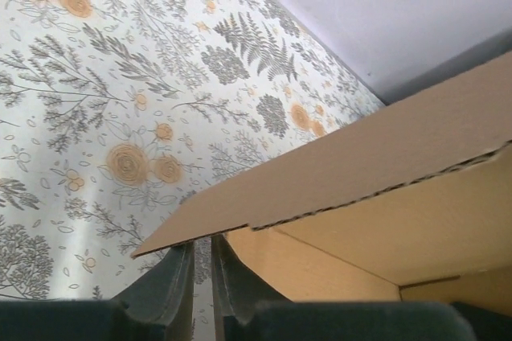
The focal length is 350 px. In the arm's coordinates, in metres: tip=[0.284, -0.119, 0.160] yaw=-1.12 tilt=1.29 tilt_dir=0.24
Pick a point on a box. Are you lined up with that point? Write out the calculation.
Box: at (412, 224)
Spot straight below the gripper: (204, 240)
Gap right in the picture ≈ 0.174 m
Gap up in the picture ≈ 0.033 m
Picture right, in the arm's axes = (cos(yaw), sin(yaw)) = (cos(-1.12), sin(-1.12)) = (0.436, -0.900)
Picture up, in the arm's axes = (-sin(yaw), cos(yaw)) = (0.900, 0.436)
Move = gap right × picture right + gap up × picture up = 0.174 × (0.436, -0.900) + 0.033 × (0.900, 0.436) = (0.106, -0.142) m
Goal = tip + move = (0.284, -0.119) + (0.106, -0.142) = (0.390, -0.261) m
Length of the move = √(0.106² + (-0.142)²) = 0.177 m
Lined up (within 0.02 m)? 0.177 ≥ 0.02, so no
